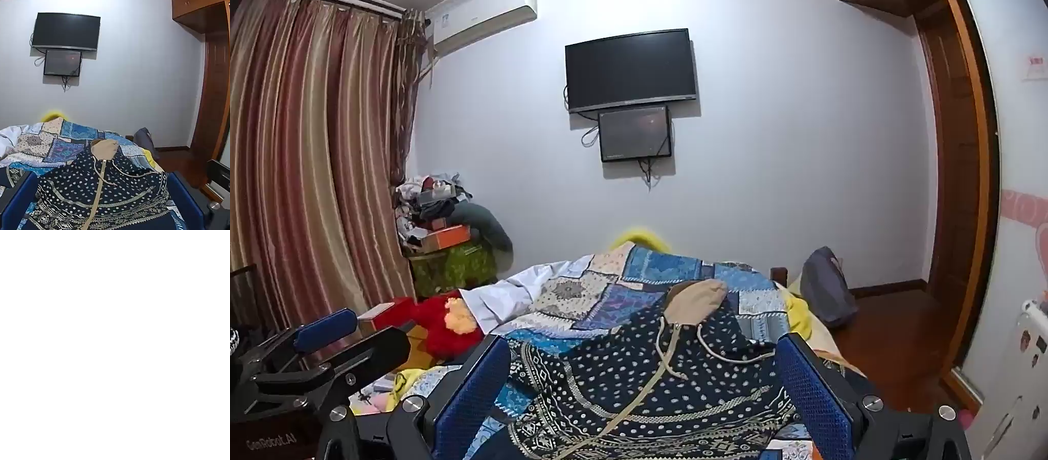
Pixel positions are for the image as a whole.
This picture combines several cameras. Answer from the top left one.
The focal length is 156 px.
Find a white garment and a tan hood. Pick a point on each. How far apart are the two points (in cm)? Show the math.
White garment: pixel (1, 144), depth ≈ 75.9 cm
Tan hood: pixel (104, 147), depth ≈ 79.1 cm
Offset in the image plane ≈ 59.4 cm
Depth offset = 79.1 - 75.9 = 3.2 cm
Distance = √(offset in the image plane² + depth offset²) = √(59.4² + 3.2²) = 59.5 cm
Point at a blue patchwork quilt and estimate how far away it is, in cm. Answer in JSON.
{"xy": [55, 142], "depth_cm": 92.4}
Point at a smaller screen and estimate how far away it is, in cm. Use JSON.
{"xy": [62, 63], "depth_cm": 155.4}
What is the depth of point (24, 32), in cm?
138.5
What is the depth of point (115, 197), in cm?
50.1
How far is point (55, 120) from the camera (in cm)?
108.1
